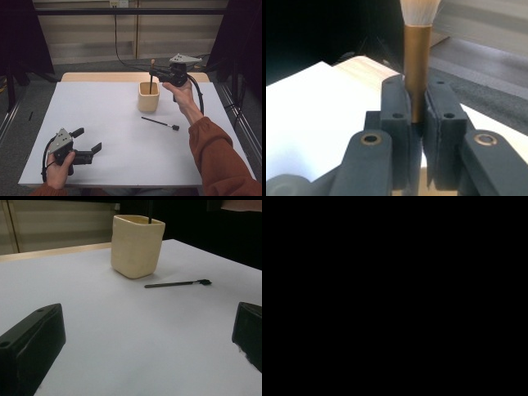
> Find the difference in distance from the camera, the point at (510,22) versus the point at (310,144).
A. 18.0 in B. 37.2 in
B.
> Distance of the brush near (416,32) from camera < 5 in?
A. No B. Yes
B.
> Where along the depth axis is the point at (355,83), counting from the camera?
A. 4.6 in B. 9.5 in C. 40.5 in D. 19.6 in
D.
> Order the point at (421,28) and the point at (489,55) by distance to the camera: which is closest?
A. the point at (489,55) B. the point at (421,28)
B.
> Can you measure the point at (421,28) to the point at (310,144)?
A. 13.2 in B. 29.0 in
A.
> I need the actual distance from the point at (489,55) to the brush near (416,32), not the on-screen one.
A. 40.4 in B. 76.6 in
B.
> Any idea how far the point at (288,23) is from the point at (355,83)?
A. 56.2 in B. 26.1 in C. 121.4 in D. 261.9 in
B.
> What is the depth value of the point at (288,23)?
A. 9.9 in B. 24.9 in C. 39.4 in D. 15.7 in
C.
